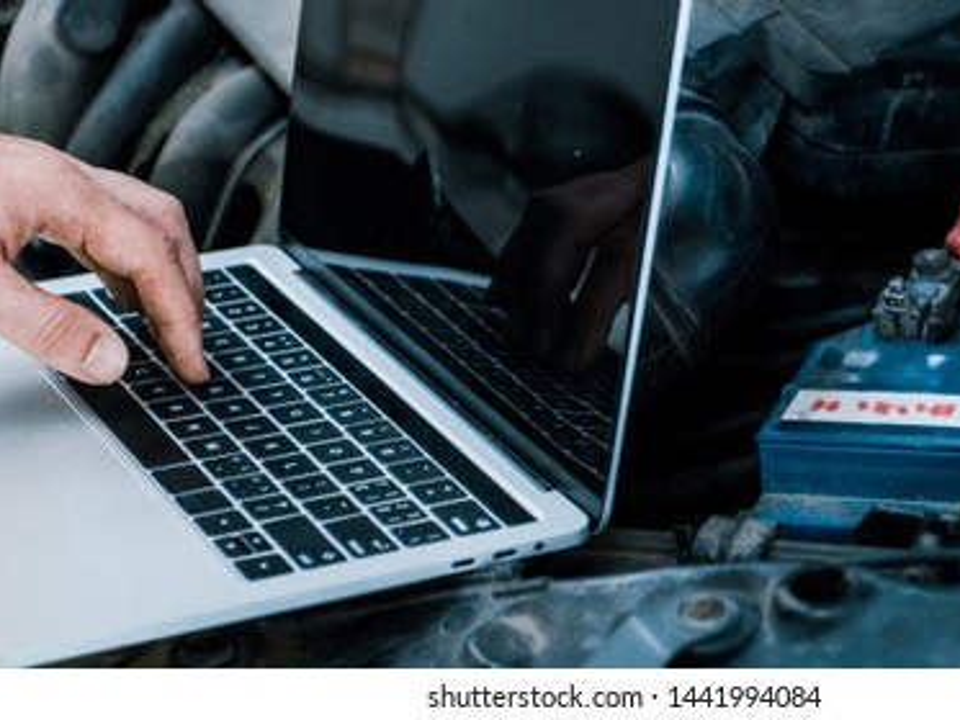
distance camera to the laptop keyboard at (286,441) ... 4 ft
